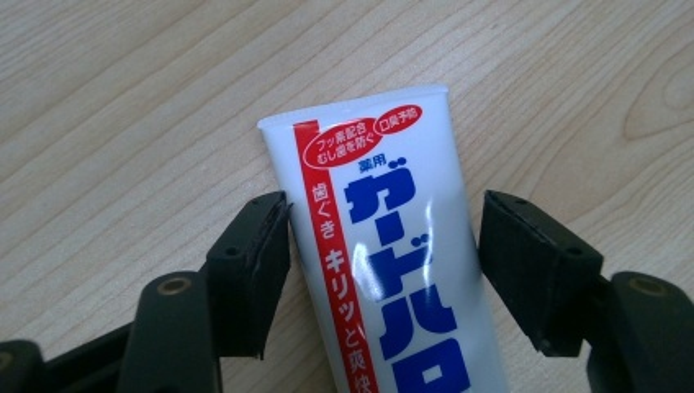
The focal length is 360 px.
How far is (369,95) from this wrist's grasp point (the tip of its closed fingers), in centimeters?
3.8

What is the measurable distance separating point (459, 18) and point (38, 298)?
0.552ft

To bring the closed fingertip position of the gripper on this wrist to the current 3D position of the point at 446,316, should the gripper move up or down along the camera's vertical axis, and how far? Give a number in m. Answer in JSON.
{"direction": "down", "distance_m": 0.028}

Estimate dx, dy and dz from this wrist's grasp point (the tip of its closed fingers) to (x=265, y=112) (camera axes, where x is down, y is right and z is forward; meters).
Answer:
(-0.031, -0.037, 0.009)

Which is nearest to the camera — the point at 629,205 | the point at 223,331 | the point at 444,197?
the point at 223,331

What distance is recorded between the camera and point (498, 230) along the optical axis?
86 millimetres

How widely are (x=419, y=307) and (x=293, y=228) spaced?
3.9cm

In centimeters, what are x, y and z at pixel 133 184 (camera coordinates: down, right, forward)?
(-0.4, -7.0, 11.6)

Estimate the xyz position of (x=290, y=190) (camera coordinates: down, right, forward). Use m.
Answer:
(-0.002, -0.016, 0.104)

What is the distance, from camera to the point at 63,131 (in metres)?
0.117

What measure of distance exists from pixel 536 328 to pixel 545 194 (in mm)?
61

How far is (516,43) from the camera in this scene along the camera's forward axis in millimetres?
125

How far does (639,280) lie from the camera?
0.063m

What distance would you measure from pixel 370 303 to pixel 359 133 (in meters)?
0.049

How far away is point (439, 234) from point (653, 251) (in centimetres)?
8.2

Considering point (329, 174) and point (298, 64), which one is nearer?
point (329, 174)

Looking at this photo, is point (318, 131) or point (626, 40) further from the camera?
point (626, 40)

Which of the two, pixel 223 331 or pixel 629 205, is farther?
pixel 629 205

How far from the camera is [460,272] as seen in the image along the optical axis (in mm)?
94

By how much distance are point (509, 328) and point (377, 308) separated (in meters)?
0.054

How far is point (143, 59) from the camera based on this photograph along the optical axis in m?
0.121

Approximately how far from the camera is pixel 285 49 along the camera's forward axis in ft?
0.402

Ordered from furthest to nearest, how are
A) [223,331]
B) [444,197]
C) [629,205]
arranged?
1. [629,205]
2. [444,197]
3. [223,331]

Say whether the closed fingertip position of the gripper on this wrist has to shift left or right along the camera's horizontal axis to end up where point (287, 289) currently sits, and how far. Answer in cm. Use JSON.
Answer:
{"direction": "left", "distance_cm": 2.9}

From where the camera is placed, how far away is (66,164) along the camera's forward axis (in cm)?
11.6

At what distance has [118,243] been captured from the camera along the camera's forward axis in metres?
0.114

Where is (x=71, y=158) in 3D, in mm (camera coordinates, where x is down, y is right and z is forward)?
(-13, -91, 117)
